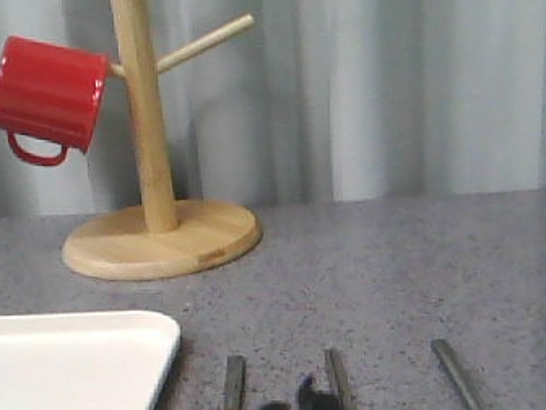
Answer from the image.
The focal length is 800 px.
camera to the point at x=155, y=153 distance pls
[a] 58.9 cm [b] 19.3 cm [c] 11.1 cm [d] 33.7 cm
[a]
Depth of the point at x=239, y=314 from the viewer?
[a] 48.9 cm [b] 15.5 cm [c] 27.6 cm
[a]
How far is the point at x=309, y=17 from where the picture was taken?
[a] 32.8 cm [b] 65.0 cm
[b]
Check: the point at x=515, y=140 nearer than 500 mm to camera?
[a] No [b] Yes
[a]
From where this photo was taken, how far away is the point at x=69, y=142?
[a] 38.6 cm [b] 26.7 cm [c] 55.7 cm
[c]
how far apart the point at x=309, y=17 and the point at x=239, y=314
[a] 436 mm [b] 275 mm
[b]
